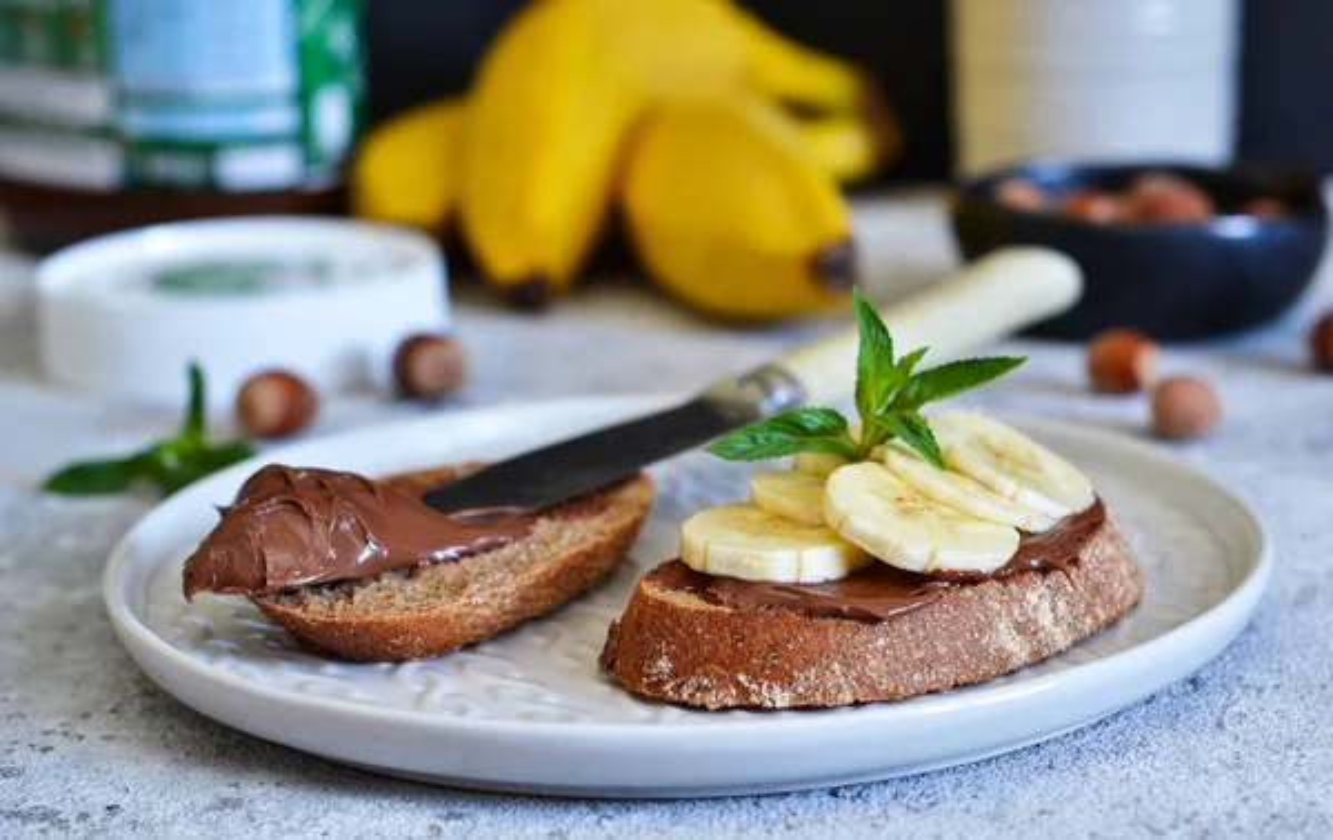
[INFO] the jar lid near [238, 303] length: 0.120 m.
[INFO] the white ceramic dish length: 0.217 m.
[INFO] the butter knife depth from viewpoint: 0.660 m.
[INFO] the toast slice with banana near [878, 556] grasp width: 0.099 m.
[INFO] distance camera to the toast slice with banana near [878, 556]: 0.523 m.
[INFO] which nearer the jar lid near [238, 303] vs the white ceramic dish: The white ceramic dish.
